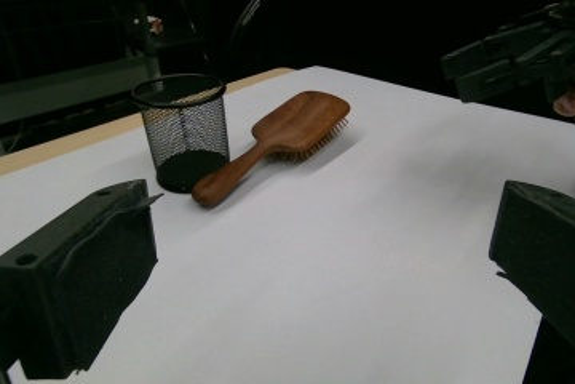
If the wooden paddle hairbrush and the cup are sorted by x with reverse=False, which ends up last, the cup or the wooden paddle hairbrush?
The wooden paddle hairbrush.

Working rightmost-first in the camera view, which should be grasped before the other, the cup or the wooden paddle hairbrush?
The wooden paddle hairbrush.

